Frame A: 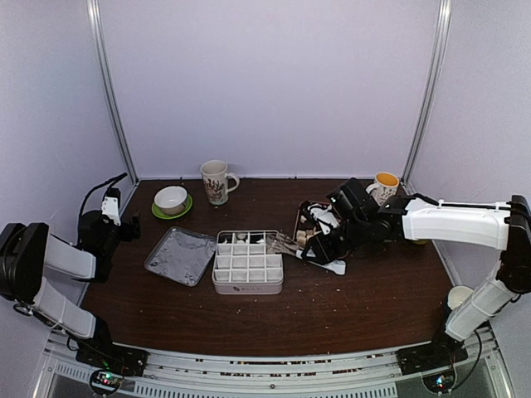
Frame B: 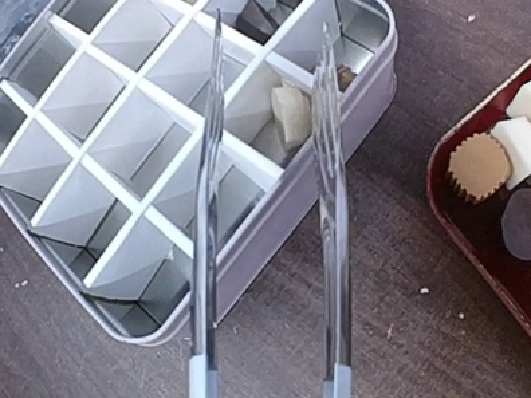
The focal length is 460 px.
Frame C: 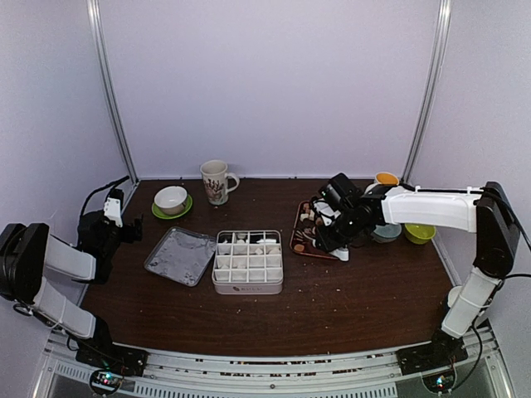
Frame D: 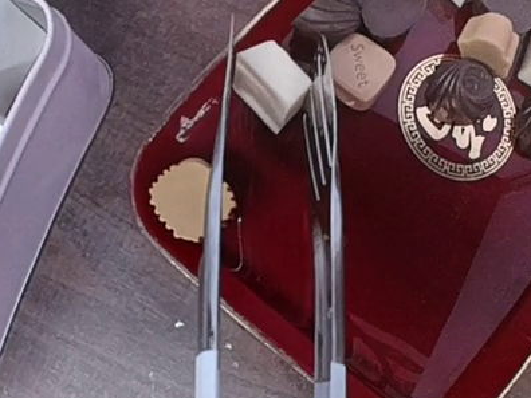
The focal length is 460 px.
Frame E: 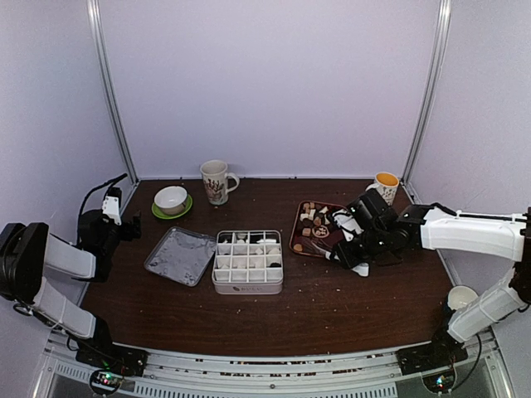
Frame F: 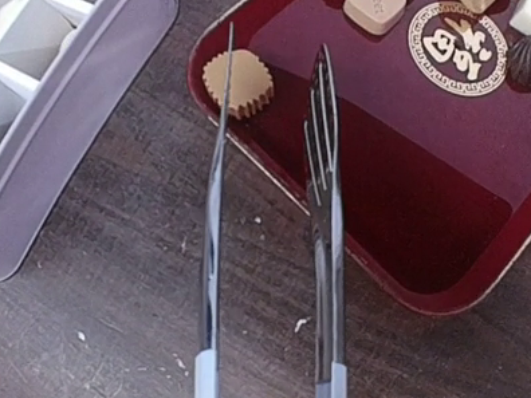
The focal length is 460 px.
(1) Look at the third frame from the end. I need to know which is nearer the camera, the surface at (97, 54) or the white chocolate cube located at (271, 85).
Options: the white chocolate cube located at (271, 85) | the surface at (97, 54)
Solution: the white chocolate cube located at (271, 85)
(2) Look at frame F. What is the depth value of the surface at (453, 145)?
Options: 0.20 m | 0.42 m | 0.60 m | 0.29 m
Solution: 0.20 m
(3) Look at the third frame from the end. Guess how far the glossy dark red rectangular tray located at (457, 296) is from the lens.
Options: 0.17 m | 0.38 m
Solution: 0.17 m
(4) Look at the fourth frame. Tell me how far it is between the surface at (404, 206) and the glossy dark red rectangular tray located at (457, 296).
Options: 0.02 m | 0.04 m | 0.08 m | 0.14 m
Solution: 0.04 m
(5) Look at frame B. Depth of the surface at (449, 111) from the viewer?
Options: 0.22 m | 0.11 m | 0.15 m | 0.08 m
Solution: 0.22 m
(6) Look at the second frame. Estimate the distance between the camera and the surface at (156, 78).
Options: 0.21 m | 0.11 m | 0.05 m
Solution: 0.21 m
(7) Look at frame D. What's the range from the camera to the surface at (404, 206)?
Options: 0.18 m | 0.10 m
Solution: 0.18 m
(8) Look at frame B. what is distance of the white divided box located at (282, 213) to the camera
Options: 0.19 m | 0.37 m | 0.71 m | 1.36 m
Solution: 0.19 m
